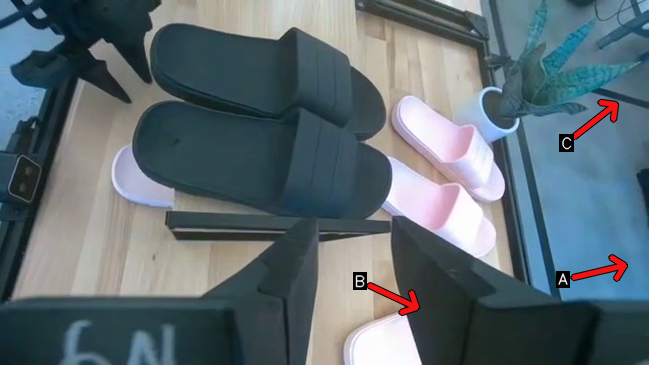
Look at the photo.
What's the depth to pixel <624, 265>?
~7.2 feet
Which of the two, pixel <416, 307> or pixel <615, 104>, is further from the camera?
pixel <615, 104>
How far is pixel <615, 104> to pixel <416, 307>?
~12.3 feet
